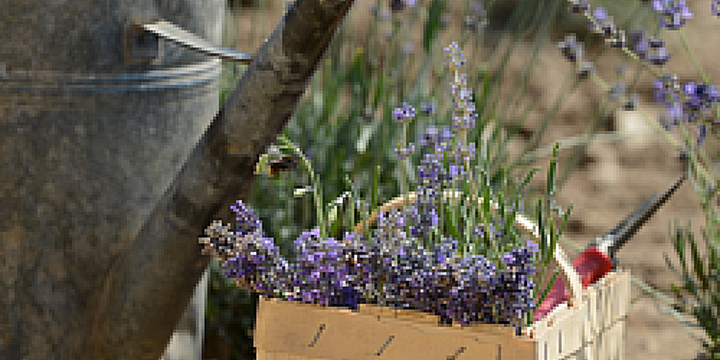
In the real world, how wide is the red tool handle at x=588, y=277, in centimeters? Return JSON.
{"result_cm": 2.0}
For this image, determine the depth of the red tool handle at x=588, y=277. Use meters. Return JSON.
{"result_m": 0.761}
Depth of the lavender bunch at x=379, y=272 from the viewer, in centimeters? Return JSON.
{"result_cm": 65.0}
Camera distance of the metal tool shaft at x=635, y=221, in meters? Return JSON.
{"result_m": 0.817}
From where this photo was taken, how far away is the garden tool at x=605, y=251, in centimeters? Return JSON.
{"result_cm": 79.5}
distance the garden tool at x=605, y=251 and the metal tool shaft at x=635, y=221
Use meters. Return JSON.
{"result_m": 0.042}
